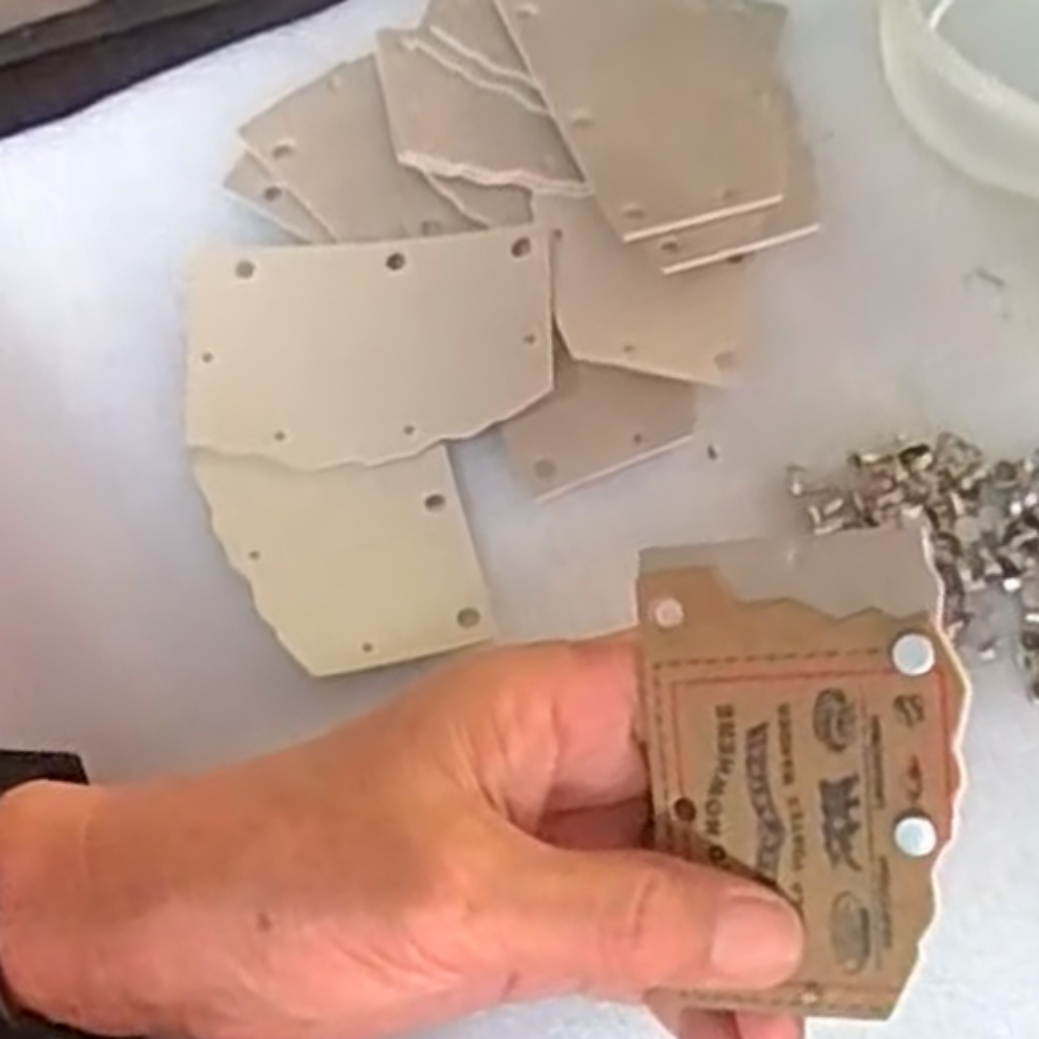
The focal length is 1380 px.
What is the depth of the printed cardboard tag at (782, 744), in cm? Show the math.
Endpoints: (795, 537), (814, 1018)
Physical size: about 8.4 cm
Size in pixels = sqrt((814 - 795)^2 + (1018 - 537)^2) = 481 px
Depth = focal length * physical size / size in pixels = 1380 * 8.4 / 481 = 24.1 cm
